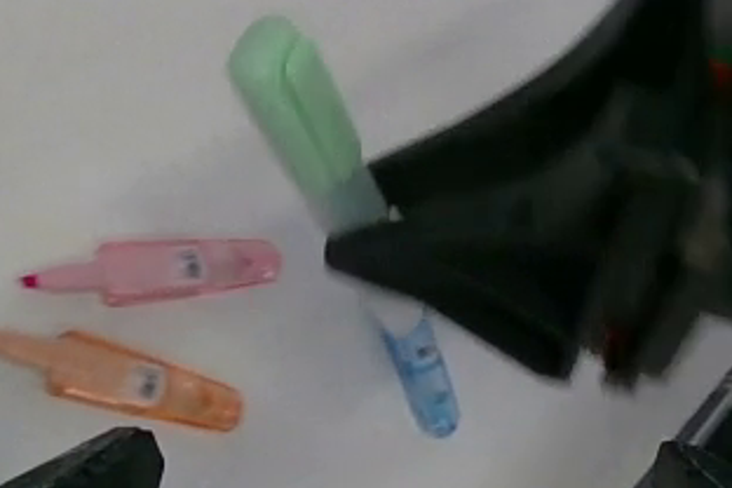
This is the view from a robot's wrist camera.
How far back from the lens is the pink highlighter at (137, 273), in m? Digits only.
0.387

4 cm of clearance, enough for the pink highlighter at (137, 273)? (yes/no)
Yes.

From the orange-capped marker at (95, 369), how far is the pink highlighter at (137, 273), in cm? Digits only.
4.5

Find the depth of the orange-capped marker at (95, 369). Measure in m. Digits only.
0.371

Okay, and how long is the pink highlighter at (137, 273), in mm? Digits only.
113

